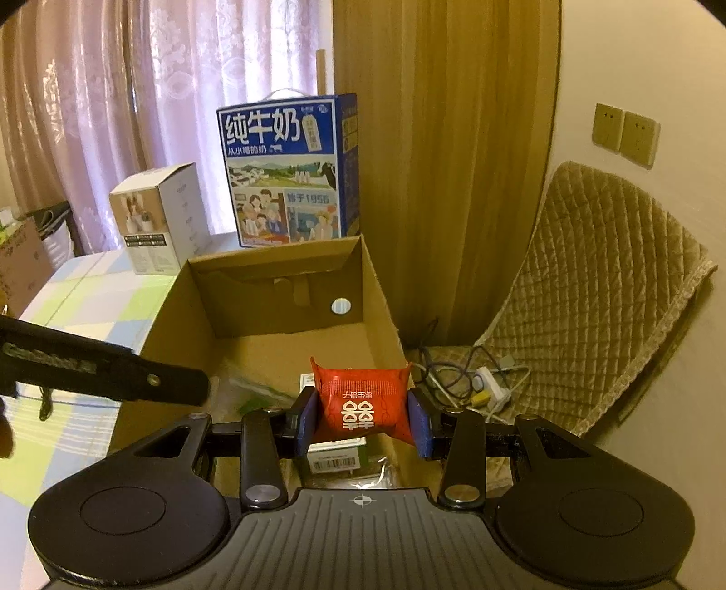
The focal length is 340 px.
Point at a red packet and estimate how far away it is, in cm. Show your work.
Pixel: (363, 400)
Edge pixels: (360, 436), (363, 369)
Span in pixels = √((363 − 360)² + (436 − 369)²) = 67 px
True span ≈ 2.8 cm
Distance = focal length × true span / span in pixels = 340 × 2.8 / 67 = 14.2 cm
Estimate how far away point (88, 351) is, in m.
0.093
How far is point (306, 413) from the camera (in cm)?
11.2
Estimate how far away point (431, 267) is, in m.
0.824
